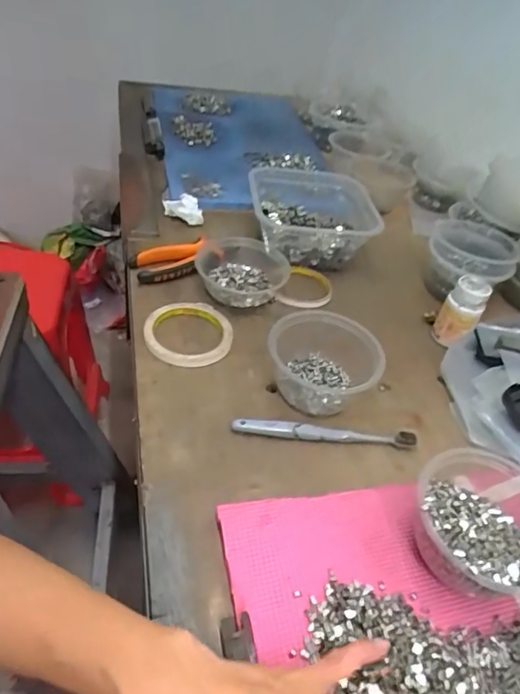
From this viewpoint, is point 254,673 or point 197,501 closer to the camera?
point 254,673

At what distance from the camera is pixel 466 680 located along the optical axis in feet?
1.141

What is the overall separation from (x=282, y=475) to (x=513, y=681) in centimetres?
22.3

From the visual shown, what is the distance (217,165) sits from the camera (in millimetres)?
859

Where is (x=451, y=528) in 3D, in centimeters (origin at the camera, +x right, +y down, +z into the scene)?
(14.1, 13.4, 37.7)

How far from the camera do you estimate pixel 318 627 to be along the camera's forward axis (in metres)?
0.360

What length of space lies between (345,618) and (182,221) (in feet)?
1.827

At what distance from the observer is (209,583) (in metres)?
0.383

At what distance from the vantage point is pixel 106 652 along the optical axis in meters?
0.284

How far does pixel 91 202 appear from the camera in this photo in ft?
5.140

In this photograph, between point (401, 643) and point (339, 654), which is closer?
point (339, 654)

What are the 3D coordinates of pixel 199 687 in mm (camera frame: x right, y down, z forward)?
(-33, 184, 277)

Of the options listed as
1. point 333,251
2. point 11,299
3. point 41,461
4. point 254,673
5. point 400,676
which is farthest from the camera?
point 41,461

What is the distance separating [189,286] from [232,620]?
0.388 meters

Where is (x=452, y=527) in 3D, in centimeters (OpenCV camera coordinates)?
(14.3, 13.4, 38.0)

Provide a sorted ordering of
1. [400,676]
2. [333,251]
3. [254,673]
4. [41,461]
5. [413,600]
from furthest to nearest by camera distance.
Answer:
[41,461] > [333,251] > [413,600] > [400,676] > [254,673]

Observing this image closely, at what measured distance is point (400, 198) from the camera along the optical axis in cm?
83.9

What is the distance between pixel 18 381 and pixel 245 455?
17.69 inches

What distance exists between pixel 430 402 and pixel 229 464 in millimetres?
235

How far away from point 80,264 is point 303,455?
1225 millimetres

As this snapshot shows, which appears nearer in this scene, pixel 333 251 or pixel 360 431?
pixel 360 431

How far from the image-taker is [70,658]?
0.283 meters

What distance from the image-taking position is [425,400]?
0.556m
